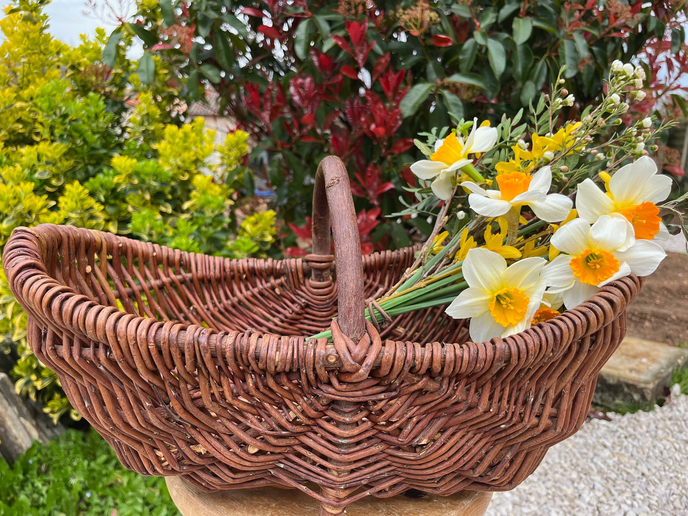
Work out how far the basket handle seen at <345, 241> is from the daffodil petal seen at <642, 256>. (in centimetres) 21.5
Say the depth of the basket rim seen at <36, 272>. (in centimetres) 39.6
From the camera, how far is the basket handle seen at <345, 241>? (in centimetres) 41.0
Looking at this photo, what's the depth of the white daffodil flower seen at <596, 257>? (in centimetres) 41.3
Estimate the camera's range to the daffodil petal seen at <642, 256>. (in centimetres) 40.9
How much distance separates the camera from the surface at <183, 365>? (in centimetres) 37.1
Check: the surface at <147, 327> nearer than 90 cm to camera? Reply YES or NO. YES
